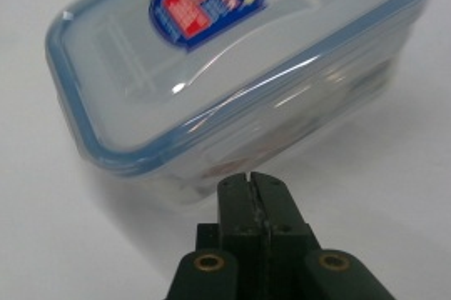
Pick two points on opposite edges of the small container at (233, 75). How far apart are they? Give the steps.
Physical size ≈ 12.2 cm
Opposite edges: (59, 94), (374, 94)
Size in pixels = 374 - 59 = 315 px
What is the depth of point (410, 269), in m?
0.122
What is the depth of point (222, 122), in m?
0.107
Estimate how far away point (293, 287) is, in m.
0.073
